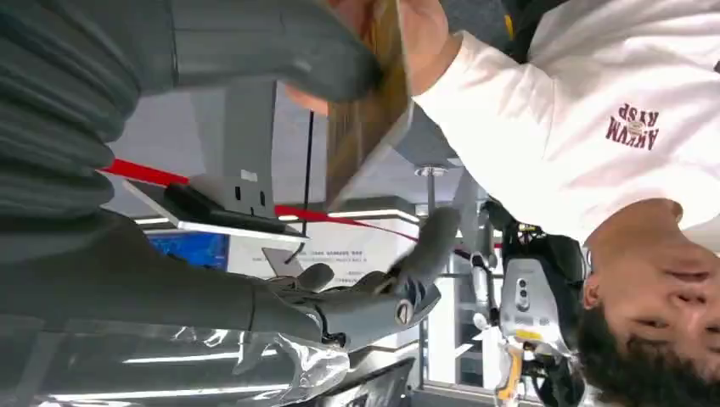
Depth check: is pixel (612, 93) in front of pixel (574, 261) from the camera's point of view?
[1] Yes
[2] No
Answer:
[1]
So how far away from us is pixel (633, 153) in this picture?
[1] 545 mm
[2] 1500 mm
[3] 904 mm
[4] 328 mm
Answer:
[1]
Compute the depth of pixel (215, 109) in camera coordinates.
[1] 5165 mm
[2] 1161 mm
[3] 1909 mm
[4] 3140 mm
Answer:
[2]
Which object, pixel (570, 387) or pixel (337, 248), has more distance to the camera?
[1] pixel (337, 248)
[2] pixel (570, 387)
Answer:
[1]
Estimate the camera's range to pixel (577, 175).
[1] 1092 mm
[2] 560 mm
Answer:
[2]
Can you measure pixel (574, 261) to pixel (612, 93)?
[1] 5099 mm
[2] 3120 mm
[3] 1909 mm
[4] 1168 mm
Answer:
[4]
